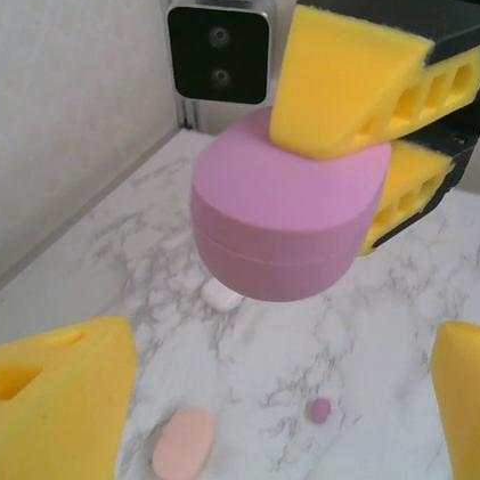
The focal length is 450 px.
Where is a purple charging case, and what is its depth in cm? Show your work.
Position in the image: (282, 211)
Opposite edges: (192, 183), (366, 234)
Span in the image = √((366 − 192)² + (234 − 183)²) = 181 px
Real span ≈ 3.9 cm
Depth = focal length × real span / span in the image = 450 × 3.9 / 181 = 9.7 cm
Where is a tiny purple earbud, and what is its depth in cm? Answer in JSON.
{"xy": [318, 409], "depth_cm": 39.3}
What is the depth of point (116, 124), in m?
0.693
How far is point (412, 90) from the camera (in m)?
0.107
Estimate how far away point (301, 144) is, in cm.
9.8
